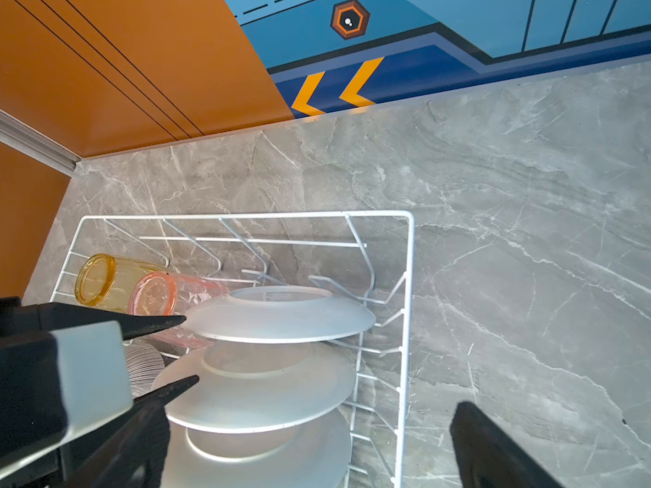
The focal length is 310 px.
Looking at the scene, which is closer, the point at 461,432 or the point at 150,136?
the point at 461,432

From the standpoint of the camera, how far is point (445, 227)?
354 millimetres

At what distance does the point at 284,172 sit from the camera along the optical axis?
46.7 cm

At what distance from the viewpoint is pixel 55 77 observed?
1.631 feet

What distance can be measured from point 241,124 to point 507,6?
16.29 inches

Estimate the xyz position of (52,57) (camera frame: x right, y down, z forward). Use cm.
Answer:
(-42.4, -27.2, 46.1)

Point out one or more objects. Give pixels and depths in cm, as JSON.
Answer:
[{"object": "pink tumbler", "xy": [170, 304], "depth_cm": 31.5}]

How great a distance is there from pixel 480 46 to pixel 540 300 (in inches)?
11.10

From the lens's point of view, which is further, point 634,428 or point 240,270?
point 240,270

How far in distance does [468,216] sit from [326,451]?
263 millimetres

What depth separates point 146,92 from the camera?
20.04 inches

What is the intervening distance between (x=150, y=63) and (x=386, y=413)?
54.5cm

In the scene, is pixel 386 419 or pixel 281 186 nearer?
pixel 386 419

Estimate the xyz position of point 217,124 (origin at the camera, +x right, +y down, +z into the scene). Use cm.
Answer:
(-20.1, -20.8, 56.4)

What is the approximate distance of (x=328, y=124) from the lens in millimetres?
464

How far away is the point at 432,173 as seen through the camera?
0.382m

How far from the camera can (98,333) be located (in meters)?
0.102

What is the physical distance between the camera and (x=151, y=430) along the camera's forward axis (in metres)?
0.081
